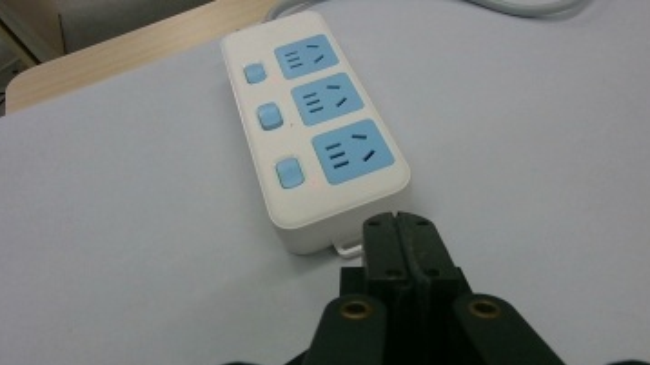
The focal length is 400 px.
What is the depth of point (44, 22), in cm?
151.4
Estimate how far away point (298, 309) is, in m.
0.187
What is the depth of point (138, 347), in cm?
18.4
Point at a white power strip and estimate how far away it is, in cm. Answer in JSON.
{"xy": [333, 167], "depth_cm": 19.2}
